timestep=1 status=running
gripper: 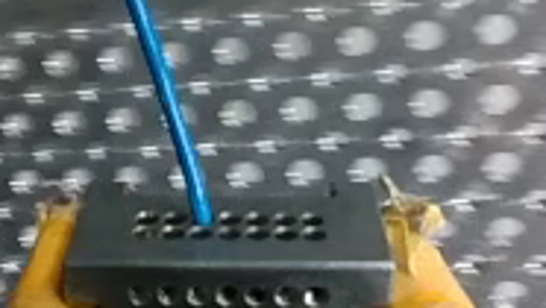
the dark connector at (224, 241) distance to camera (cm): 11.3
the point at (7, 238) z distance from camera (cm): 31.3
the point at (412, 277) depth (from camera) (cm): 11.7
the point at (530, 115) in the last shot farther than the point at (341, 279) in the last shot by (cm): 17.0
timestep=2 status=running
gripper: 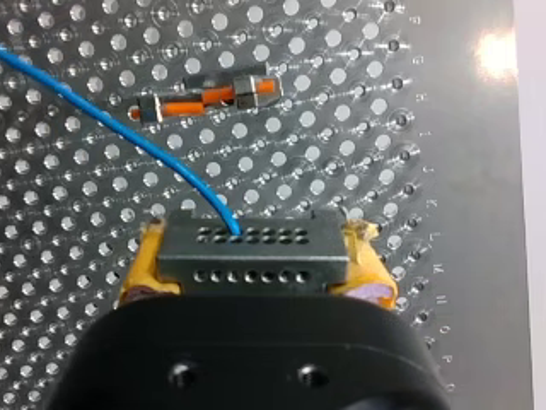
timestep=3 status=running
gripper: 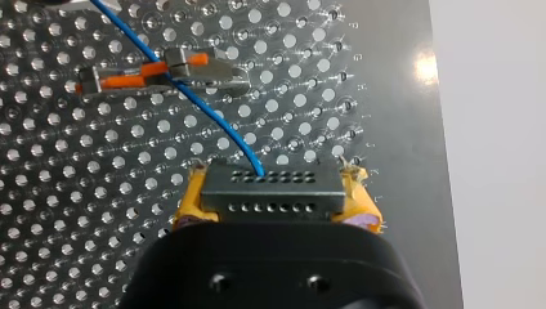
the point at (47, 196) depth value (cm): 30.6
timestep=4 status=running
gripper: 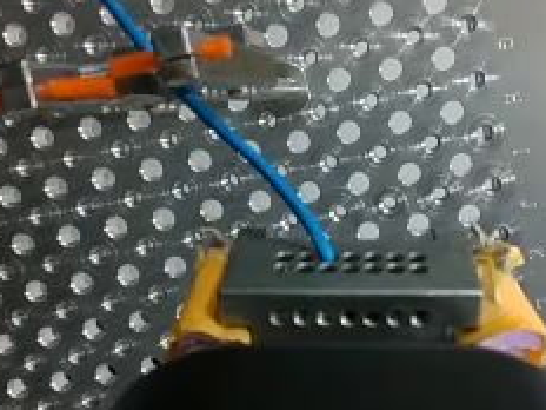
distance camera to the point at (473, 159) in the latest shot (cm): 29.1
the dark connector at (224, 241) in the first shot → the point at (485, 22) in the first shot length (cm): 17.9
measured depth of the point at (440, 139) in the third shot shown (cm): 29.9
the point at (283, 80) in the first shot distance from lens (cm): 28.1
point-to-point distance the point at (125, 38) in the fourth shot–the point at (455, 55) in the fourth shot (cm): 13.2
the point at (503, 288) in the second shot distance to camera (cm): 34.1
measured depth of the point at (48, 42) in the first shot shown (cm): 29.8
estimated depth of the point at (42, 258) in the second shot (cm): 34.1
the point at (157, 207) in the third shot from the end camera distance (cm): 32.8
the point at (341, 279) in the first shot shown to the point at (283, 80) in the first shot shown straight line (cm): 17.6
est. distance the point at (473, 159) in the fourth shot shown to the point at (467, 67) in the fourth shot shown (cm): 3.8
